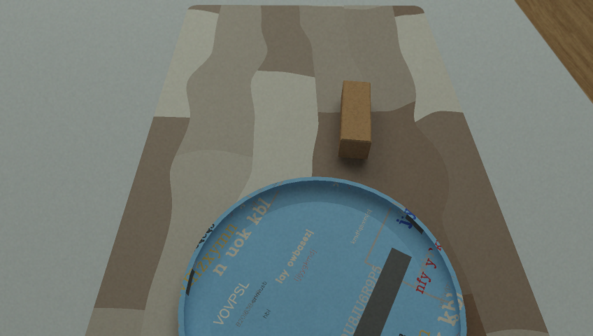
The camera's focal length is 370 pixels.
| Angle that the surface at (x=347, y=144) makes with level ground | 89 deg |
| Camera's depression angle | 53 deg |
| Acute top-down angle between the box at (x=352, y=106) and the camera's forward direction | 6 deg |
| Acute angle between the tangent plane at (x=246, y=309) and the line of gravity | 90 deg |
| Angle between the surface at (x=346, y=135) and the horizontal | 1 deg |
